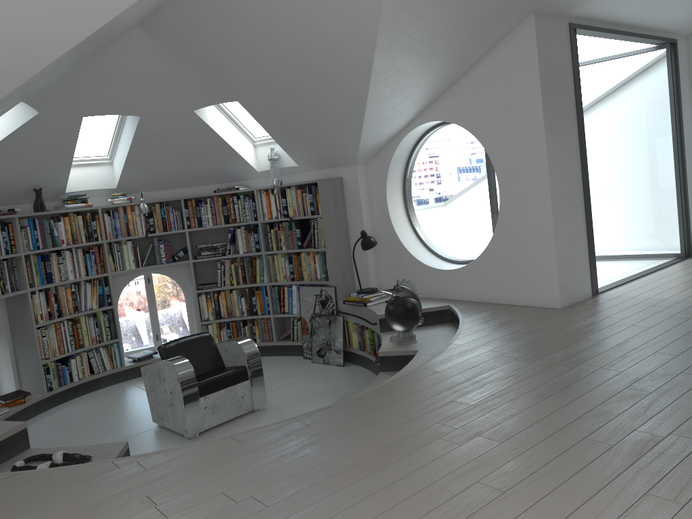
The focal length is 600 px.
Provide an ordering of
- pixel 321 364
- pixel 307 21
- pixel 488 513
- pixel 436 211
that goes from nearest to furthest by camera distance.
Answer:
pixel 488 513
pixel 307 21
pixel 321 364
pixel 436 211

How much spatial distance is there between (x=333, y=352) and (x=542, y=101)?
11.2 feet

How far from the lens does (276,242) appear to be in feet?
23.5

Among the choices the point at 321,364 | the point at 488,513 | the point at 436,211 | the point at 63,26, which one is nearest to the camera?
the point at 488,513

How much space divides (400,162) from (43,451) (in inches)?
168

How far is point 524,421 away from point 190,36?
4.12 meters

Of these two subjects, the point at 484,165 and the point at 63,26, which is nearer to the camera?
the point at 63,26

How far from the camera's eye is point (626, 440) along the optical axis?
2564mm

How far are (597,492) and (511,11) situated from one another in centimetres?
373

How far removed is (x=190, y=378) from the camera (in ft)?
16.4

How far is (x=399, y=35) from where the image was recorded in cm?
442

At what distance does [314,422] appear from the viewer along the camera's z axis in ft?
10.5

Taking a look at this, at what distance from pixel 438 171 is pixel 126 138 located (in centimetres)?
3000

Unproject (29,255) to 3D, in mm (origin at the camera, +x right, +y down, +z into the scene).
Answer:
(-3329, 143, 6298)

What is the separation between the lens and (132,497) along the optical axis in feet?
8.52

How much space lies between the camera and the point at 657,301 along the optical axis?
4.91 meters

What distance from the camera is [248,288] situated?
288 inches

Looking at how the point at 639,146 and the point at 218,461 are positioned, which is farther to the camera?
the point at 639,146

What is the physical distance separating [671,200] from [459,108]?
79.1 feet

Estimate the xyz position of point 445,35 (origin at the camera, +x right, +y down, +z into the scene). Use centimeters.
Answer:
(77, -161, 467)

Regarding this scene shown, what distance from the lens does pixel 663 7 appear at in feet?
18.8

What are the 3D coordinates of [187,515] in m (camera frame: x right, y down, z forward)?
(-0.63, 1.09, 2.38)

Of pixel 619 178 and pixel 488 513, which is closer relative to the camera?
pixel 488 513
